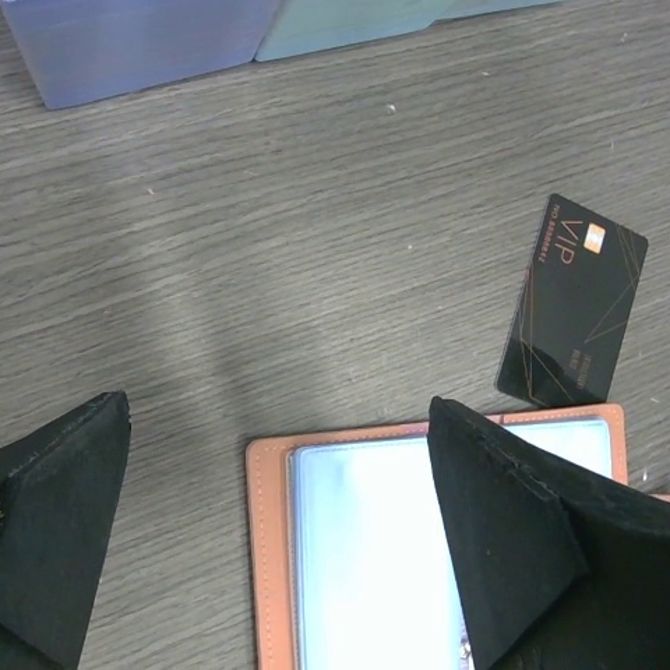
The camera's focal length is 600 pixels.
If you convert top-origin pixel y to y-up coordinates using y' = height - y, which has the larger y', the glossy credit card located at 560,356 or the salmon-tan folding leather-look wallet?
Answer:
The glossy credit card.
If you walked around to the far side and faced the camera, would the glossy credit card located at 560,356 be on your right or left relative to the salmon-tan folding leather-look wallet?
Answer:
Left.
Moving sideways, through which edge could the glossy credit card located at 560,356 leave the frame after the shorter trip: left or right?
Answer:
Right.
